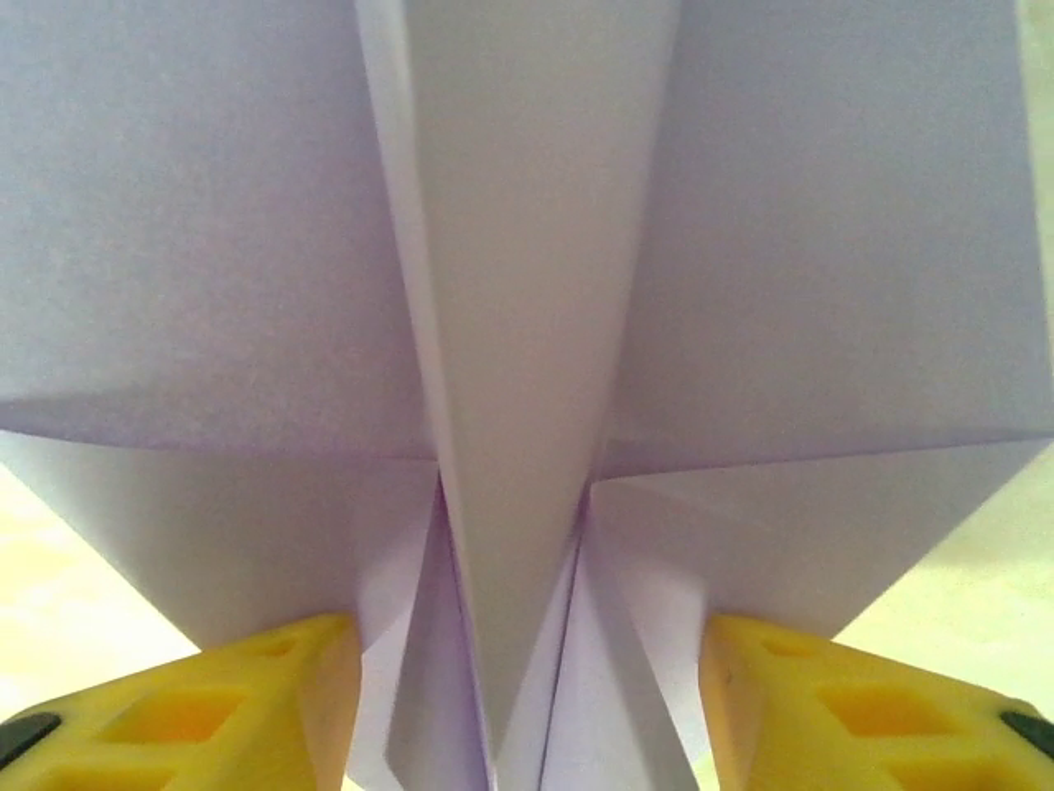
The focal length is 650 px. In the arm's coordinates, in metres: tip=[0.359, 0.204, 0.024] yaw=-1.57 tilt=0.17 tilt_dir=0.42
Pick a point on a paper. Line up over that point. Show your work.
Paper: pixel (338, 254)
Going straight down, the gripper lands at: (533, 626)
Offset right in the picture ≈ -0.026 m
Offset up in the picture ≈ 0.054 m
Picture right, in the arm's axes = (cos(yaw), sin(yaw)) = (cos(-1.57), sin(-1.57)) = (0.001, -1.000)
Picture up, in the arm's axes = (-sin(yaw), cos(yaw)) = (1.000, 0.001)
Move = offset right × picture right + offset up × picture up = -0.026 × (0.001, -1.000) + 0.054 × (1.000, 0.001) = (0.054, 0.026) m
New position = tip + move = (0.359, 0.204) + (0.054, 0.026) = (0.413, 0.230) m
Distance to move = √(0.054² + 0.026²) = 0.060 m
Already lined up (within 0.02 m)? 0.060 ≥ 0.02, so no
